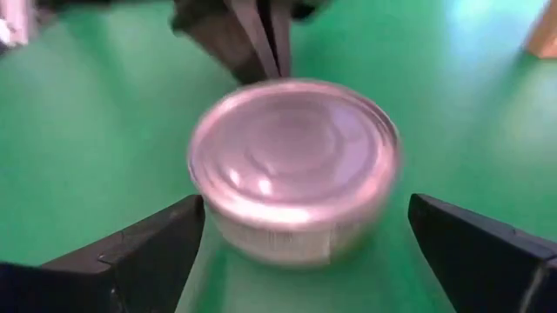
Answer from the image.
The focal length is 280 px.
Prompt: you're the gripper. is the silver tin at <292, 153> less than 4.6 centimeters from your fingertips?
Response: Yes.

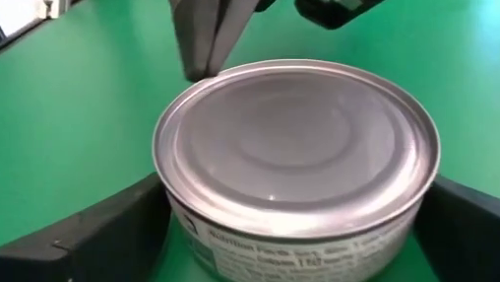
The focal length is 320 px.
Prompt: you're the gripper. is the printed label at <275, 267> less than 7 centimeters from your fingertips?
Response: Yes.

